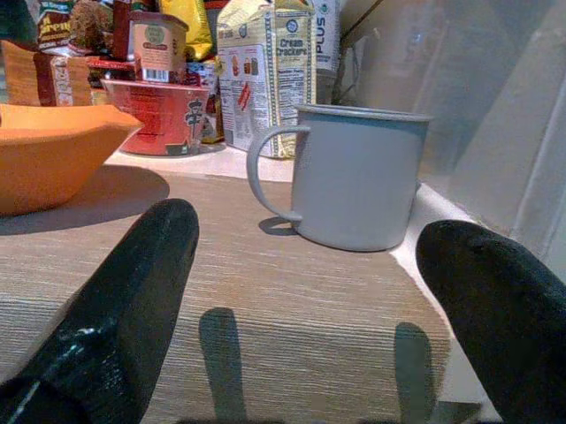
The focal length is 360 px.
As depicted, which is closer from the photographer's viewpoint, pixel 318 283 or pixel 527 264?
pixel 527 264

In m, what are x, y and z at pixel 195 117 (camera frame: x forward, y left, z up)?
(0.443, 0.110, 0.111)

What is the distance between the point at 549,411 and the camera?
0.063 meters

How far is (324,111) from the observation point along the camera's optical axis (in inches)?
7.51

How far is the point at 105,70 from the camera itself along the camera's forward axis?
0.485 metres

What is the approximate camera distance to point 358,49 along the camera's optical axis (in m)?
0.527

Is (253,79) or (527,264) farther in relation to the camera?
(253,79)

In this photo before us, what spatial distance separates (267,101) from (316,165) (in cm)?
27.0

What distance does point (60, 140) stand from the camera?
17.9cm

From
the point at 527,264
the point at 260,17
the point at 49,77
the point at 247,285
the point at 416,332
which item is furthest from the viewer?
the point at 49,77

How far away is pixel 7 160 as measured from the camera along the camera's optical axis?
17.2 cm

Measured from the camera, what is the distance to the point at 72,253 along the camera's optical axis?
0.183m

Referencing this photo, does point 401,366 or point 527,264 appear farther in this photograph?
point 401,366

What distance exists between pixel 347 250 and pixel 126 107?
1.069 feet

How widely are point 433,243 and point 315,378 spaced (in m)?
0.087

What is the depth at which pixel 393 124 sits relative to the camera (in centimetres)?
18.3

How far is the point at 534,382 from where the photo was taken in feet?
0.211

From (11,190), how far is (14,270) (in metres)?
0.054

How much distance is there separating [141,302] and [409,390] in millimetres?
133

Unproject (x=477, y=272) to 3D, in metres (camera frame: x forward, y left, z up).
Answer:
(0.078, -0.042, -0.014)

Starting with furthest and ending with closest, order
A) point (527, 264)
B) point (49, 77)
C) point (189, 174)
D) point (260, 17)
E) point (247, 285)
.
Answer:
point (49, 77) → point (260, 17) → point (189, 174) → point (247, 285) → point (527, 264)

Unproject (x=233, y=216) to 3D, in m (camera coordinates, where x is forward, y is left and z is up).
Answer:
(0.251, 0.036, -0.007)
